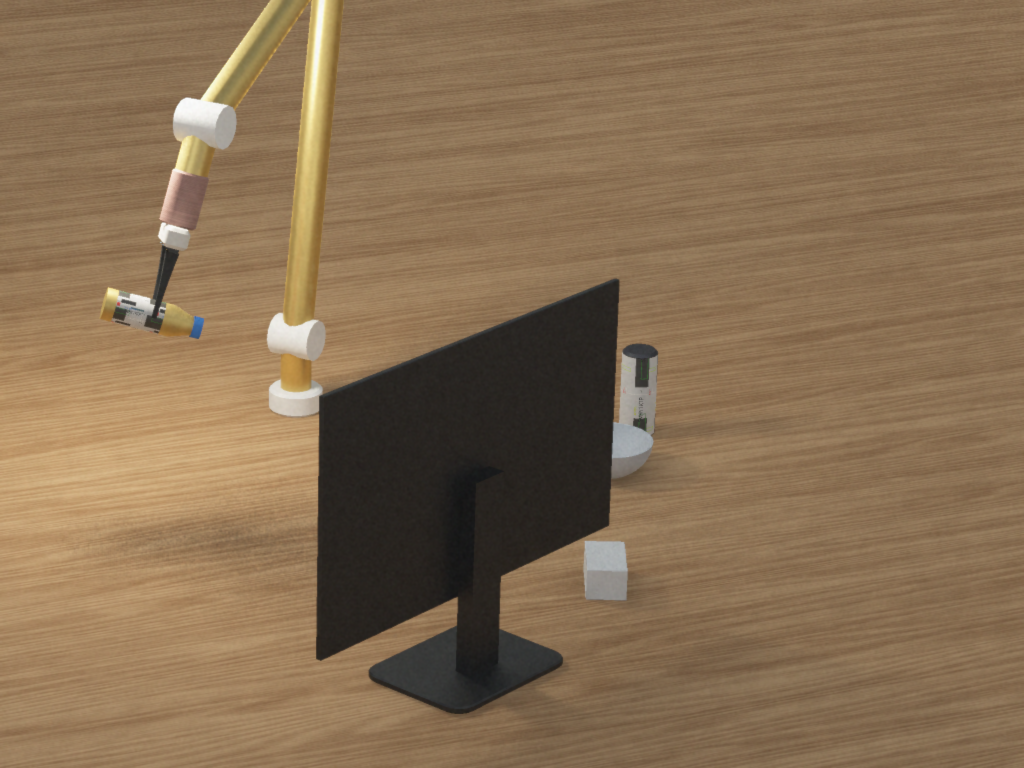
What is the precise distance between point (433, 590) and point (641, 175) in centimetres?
209.1

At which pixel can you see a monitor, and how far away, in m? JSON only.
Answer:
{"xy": [464, 492], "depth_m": 4.916}

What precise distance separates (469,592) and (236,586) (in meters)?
0.435

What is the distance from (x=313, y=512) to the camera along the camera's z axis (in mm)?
5492

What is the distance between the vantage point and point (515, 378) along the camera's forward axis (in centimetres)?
494.9

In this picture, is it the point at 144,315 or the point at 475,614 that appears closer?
the point at 475,614

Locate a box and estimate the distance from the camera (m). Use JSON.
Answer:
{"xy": [605, 570], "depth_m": 5.234}

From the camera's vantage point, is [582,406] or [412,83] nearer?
[582,406]

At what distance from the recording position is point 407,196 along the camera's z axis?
6.758m

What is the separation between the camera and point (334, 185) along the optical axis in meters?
6.800

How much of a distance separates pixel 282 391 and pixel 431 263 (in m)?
0.700

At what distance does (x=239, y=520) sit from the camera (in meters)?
5.459

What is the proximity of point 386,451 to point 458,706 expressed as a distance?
1.189 ft

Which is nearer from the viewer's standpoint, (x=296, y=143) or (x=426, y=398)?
(x=426, y=398)

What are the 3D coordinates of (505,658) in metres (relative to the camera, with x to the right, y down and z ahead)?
(-0.008, 0.356, 5.052)

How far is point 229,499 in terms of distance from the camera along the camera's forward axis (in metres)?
5.525

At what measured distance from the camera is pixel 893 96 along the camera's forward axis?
737.4 cm

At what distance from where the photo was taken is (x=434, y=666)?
5.024 m

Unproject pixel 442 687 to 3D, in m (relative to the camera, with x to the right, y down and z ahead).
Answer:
(-0.089, 0.387, 4.969)
